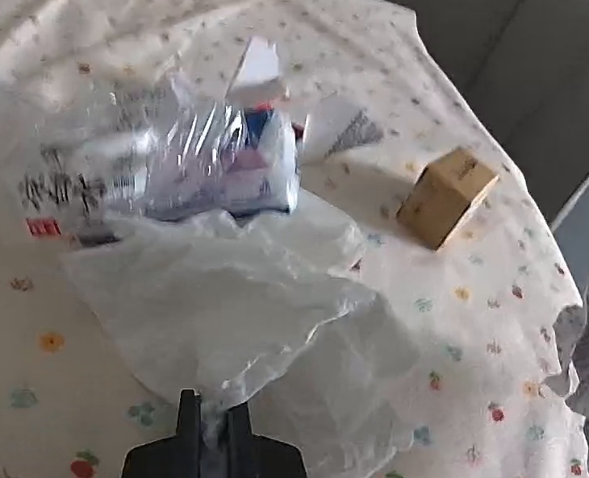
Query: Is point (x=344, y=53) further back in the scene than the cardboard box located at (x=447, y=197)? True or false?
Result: True.
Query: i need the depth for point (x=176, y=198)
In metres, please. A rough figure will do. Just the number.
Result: 0.13
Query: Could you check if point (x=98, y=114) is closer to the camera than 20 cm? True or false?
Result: True.
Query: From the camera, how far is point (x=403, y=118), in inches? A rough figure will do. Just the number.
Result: 12
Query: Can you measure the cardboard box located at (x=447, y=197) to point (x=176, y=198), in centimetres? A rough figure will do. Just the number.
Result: 12
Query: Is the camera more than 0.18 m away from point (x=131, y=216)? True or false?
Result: False.
